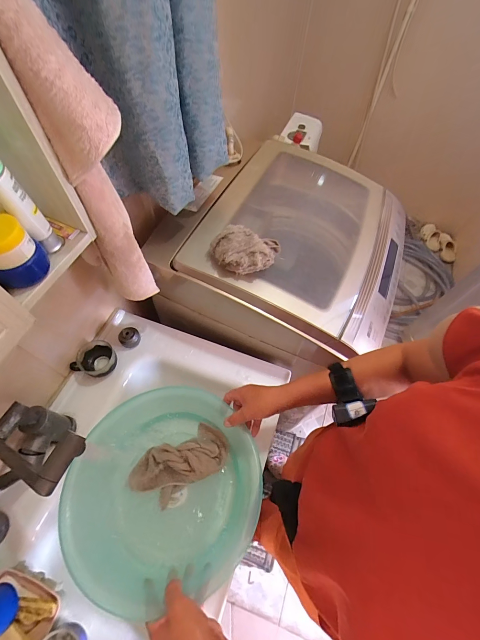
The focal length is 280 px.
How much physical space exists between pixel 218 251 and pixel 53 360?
0.421m

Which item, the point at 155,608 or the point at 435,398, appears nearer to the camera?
the point at 435,398

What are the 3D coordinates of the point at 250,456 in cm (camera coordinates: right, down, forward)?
(2.0, 25.9, 53.8)

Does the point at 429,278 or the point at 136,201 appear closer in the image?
the point at 136,201

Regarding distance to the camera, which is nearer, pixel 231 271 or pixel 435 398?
pixel 435 398

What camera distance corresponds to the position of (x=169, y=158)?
49.5 centimetres

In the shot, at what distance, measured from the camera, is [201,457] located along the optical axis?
542mm

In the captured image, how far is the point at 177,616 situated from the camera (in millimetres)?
365

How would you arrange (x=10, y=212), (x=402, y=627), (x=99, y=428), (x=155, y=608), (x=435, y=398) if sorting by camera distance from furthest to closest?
(x=99, y=428)
(x=155, y=608)
(x=10, y=212)
(x=435, y=398)
(x=402, y=627)

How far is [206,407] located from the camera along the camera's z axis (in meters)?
0.574

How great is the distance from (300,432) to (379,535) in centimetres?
117.8

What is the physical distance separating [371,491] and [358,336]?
0.380m

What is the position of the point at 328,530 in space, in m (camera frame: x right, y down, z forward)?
(0.089, 0.211, 0.284)

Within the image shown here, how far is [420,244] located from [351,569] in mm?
2218

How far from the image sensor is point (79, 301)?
62.5 centimetres

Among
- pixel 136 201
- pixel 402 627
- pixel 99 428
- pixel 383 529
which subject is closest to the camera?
pixel 402 627

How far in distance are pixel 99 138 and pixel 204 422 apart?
513mm

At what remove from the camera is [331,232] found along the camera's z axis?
915mm

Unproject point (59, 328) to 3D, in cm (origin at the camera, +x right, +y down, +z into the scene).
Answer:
(-38.8, 1.8, 60.6)

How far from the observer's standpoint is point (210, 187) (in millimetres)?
737

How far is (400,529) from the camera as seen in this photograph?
20.9 cm

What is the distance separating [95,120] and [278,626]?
58.78 inches

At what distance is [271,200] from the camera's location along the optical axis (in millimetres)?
862
